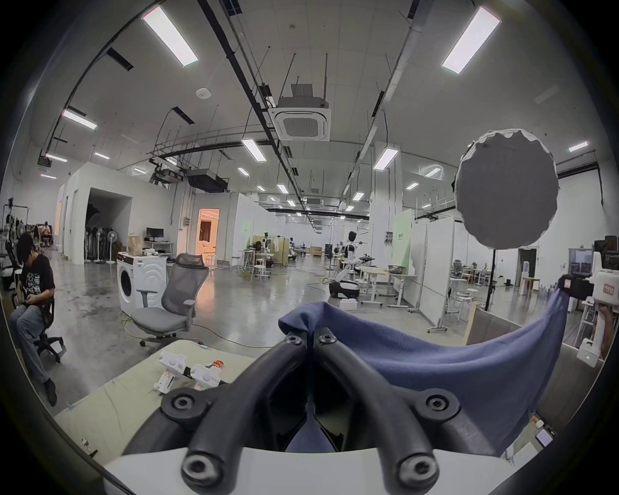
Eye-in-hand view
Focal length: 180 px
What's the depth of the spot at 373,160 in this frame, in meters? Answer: 5.954m
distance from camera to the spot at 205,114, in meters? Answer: 4.267m
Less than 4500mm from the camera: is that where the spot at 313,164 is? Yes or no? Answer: No
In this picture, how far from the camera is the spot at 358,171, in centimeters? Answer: 675.1cm
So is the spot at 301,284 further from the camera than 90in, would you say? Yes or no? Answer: Yes
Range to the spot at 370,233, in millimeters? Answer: 5758mm
